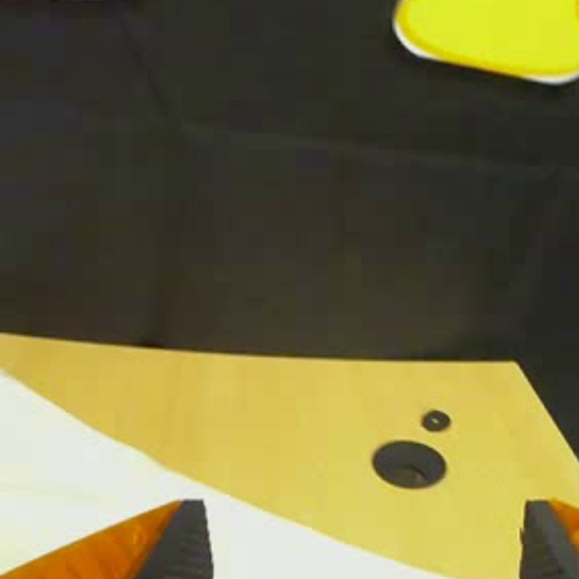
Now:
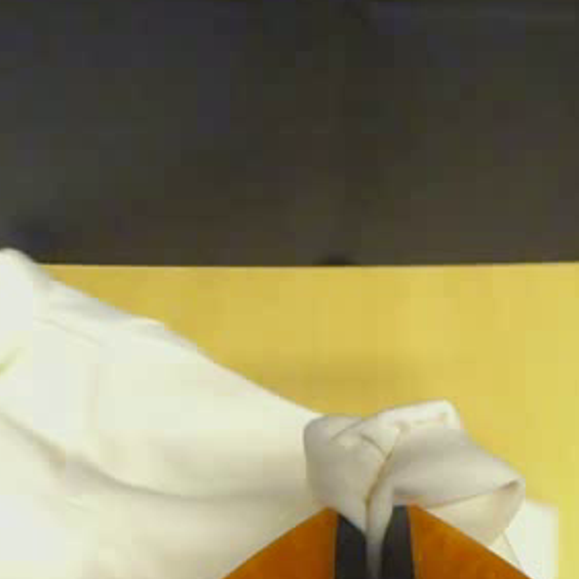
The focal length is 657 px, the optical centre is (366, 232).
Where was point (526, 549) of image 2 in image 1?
[280, 559]
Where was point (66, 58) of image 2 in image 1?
out of view
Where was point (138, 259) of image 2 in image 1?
out of view
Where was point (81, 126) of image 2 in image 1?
out of view
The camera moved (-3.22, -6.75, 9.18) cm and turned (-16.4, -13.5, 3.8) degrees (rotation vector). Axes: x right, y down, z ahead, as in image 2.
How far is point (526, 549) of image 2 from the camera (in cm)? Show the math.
In image 1: (280, 559)
Lens distortion: too large to triangulate
Depth by eye ≈ 27.8 cm
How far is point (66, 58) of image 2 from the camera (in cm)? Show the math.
In image 1: out of view, so can't triangulate
Depth by eye ≈ 31.6 cm
